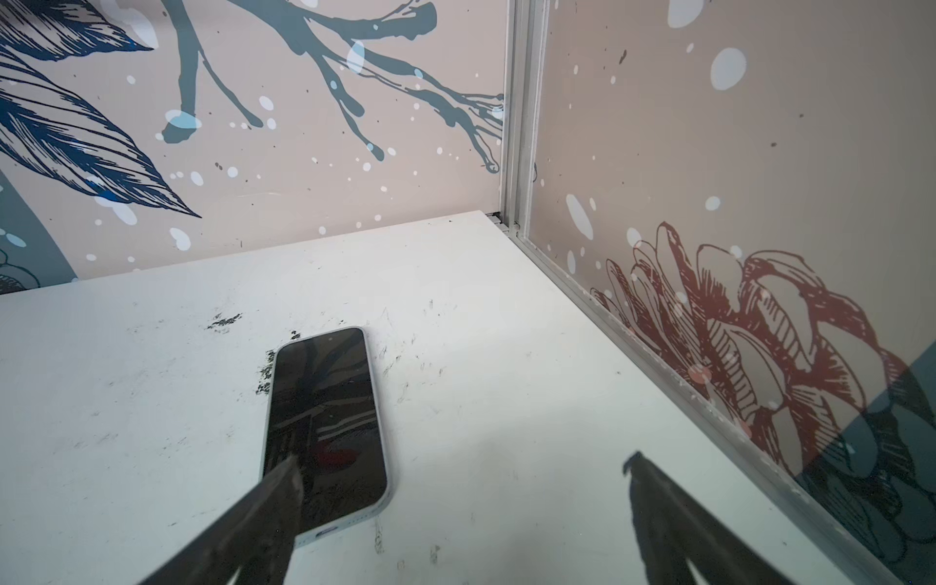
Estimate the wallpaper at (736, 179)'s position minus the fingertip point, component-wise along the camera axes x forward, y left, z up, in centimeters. (13.6, -19.0, 12.2)
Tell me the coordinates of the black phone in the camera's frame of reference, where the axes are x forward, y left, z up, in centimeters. (22.7, 9.8, -8.5)
